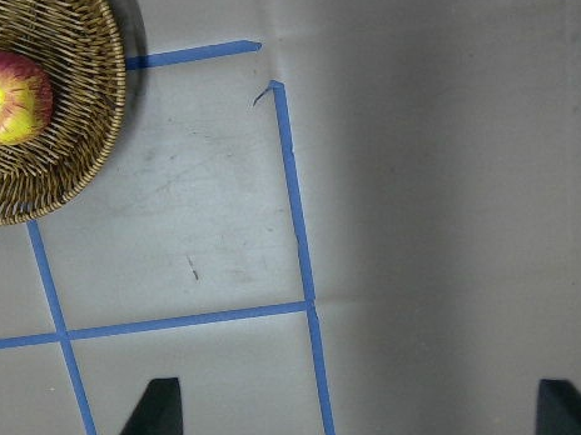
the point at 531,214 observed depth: 518 millimetres
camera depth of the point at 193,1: 466 millimetres
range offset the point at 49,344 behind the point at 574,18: 116 millimetres
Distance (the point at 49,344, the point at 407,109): 406 millimetres
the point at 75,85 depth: 490 millimetres
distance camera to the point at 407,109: 490 millimetres
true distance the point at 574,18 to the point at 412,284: 265 millimetres
